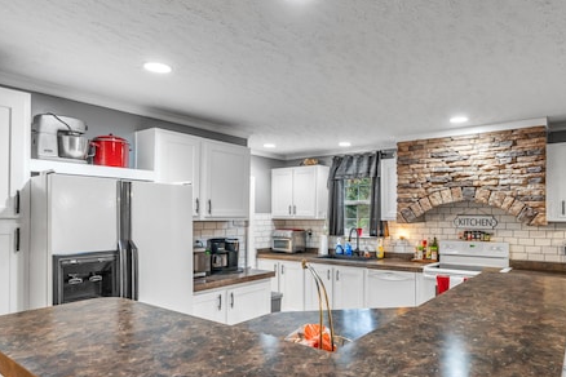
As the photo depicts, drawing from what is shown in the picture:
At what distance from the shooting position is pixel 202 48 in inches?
91.4

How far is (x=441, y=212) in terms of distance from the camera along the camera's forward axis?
459cm

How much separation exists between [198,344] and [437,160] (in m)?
3.75

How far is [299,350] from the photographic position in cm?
96

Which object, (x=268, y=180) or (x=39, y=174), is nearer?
(x=39, y=174)

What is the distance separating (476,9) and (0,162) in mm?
2701

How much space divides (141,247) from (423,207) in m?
2.90

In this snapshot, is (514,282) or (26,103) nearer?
(514,282)

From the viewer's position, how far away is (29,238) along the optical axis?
2.61 m

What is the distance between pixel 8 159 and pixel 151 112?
1346 millimetres

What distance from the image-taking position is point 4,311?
96.9 inches

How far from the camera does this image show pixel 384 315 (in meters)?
2.24

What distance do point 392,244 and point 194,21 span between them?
3.94 meters

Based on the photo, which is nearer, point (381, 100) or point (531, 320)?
point (531, 320)

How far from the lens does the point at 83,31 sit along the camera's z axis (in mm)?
2175

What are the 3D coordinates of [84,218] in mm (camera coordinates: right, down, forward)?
(-1216, 195, 2590)

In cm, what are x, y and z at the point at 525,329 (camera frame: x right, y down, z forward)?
(76, 44, 114)

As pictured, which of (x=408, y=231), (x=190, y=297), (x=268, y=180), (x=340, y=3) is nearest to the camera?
(x=340, y=3)

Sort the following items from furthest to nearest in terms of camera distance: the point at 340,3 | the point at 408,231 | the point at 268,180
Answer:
the point at 268,180, the point at 408,231, the point at 340,3

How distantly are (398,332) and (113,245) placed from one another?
213 cm

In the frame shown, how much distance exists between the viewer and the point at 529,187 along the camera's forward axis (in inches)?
140

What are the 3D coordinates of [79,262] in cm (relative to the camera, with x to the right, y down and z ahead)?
(-122, 46, 253)

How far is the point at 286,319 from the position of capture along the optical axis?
225cm
